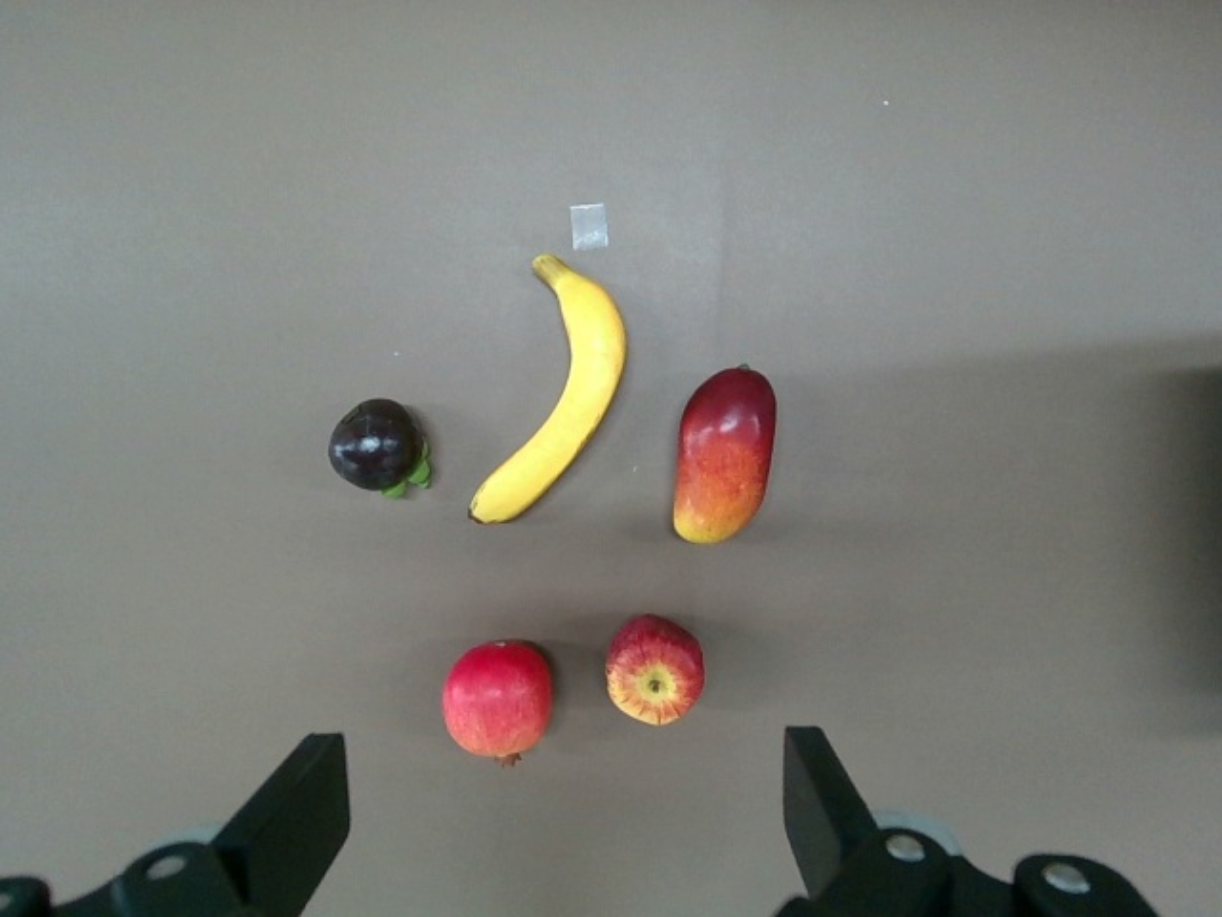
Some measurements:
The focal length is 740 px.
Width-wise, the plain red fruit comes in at 0.08m.
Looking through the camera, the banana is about 0.49m away.
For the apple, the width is 0.07m.
